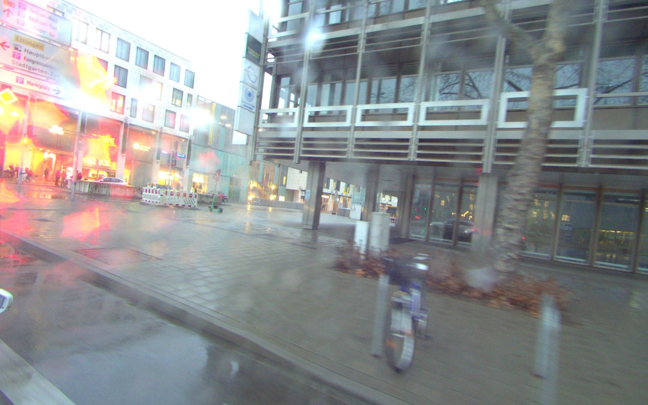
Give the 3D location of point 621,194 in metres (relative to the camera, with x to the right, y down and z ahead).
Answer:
(11.27, -0.61, 12.69)

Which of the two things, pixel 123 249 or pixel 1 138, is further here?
pixel 1 138

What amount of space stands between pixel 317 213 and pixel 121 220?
7.99 m

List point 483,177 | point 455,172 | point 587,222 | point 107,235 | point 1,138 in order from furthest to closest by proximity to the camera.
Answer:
point 1,138, point 587,222, point 455,172, point 483,177, point 107,235

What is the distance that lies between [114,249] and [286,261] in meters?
3.57

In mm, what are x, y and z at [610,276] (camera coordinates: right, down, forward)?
(9384, 2069, 10979)

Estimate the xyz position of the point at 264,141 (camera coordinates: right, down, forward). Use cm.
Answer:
(-287, -316, 1557)

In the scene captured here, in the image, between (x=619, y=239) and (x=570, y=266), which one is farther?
(x=619, y=239)

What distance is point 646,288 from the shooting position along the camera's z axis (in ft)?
31.6

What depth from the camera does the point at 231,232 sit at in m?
11.9

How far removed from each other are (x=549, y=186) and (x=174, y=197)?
20251 mm

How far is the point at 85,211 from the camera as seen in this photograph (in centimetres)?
1335

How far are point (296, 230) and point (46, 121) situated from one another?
4454 cm

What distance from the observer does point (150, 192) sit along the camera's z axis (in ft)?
69.9

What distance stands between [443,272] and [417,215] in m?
11.4

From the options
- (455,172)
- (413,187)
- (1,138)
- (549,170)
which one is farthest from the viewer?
(1,138)

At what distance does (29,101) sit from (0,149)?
26.6 ft

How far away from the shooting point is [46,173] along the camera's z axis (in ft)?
150

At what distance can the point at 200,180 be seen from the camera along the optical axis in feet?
72.1

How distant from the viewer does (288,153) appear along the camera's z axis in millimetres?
15938

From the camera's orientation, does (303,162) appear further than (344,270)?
Yes

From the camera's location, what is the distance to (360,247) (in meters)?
8.90

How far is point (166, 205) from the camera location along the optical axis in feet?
68.4
